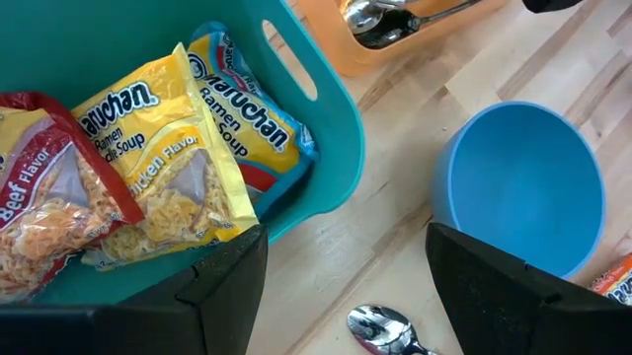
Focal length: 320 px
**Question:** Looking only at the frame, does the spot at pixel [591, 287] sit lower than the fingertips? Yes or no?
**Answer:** Yes.

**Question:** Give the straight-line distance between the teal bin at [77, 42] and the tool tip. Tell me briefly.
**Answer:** Roughly 206 mm.

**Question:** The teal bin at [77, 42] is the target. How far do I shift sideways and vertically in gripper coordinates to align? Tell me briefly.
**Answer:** You'd move 158 mm left and 68 mm up.

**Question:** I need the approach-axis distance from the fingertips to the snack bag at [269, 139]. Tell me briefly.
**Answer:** Looks like 123 mm.

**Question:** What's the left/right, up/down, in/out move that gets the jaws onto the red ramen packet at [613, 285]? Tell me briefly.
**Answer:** 279 mm right, 148 mm down and 161 mm forward, gripper frame.

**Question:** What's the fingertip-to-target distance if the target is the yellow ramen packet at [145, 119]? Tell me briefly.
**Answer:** Distance is 147 mm.

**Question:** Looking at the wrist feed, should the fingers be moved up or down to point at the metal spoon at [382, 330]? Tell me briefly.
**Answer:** Down, in the image.

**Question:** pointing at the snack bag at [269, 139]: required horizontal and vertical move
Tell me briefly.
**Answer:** The move is 45 mm left and 6 mm up.

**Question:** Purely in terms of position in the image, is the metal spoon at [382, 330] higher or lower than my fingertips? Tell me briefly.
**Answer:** The metal spoon at [382, 330] is lower in the image.

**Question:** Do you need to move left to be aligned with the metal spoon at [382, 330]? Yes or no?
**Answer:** no

